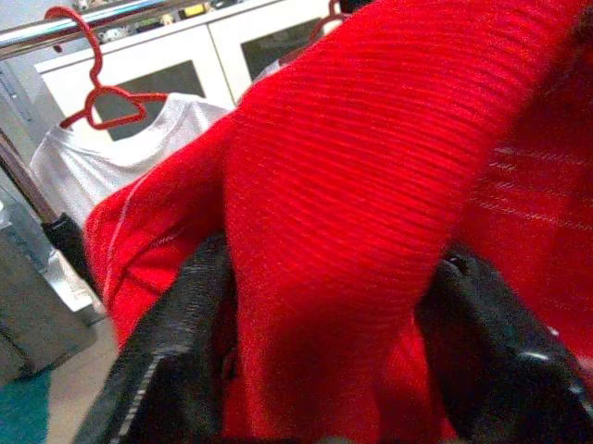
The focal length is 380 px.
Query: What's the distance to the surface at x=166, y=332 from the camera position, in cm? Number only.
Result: 6.1
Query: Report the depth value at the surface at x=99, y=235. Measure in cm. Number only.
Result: 10.3
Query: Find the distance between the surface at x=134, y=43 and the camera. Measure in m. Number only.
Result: 0.813
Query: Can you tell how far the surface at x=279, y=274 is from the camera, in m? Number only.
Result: 0.063
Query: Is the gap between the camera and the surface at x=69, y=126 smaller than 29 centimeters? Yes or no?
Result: no
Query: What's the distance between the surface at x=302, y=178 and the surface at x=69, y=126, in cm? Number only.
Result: 46.9
